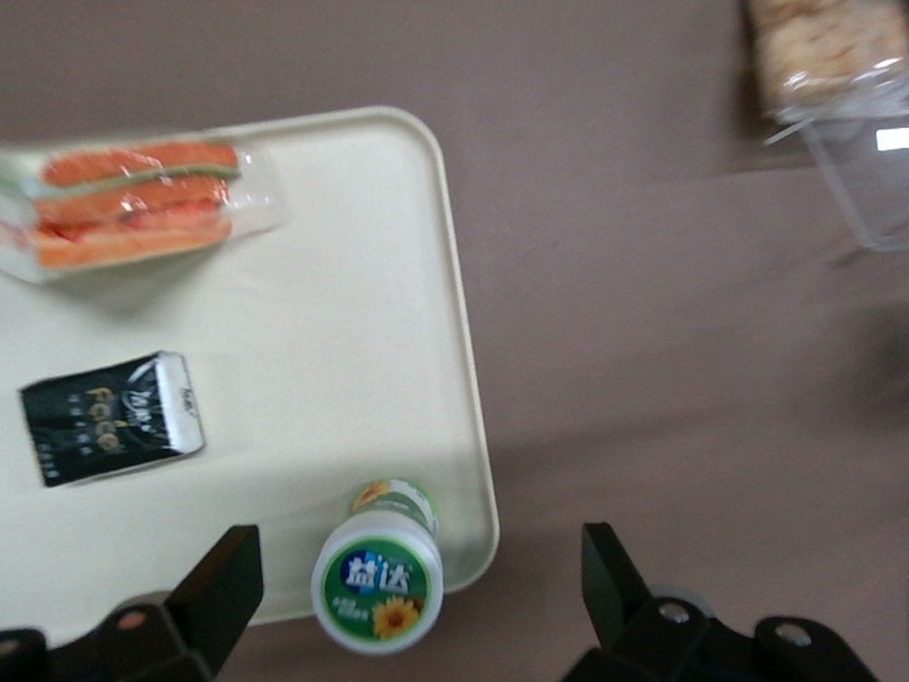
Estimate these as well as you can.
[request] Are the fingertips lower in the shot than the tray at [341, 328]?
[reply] Yes
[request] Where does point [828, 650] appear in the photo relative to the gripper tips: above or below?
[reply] Below
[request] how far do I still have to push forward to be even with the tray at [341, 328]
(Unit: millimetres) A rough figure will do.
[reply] Roughly 157 millimeters
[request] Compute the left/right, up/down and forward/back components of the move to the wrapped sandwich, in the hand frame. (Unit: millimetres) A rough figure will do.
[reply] 133 millimeters left, 101 millimeters up, 96 millimeters forward
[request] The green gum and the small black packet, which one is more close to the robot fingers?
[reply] The green gum
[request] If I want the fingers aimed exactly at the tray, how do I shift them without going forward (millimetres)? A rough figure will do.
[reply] 57 millimeters left, 41 millimeters up
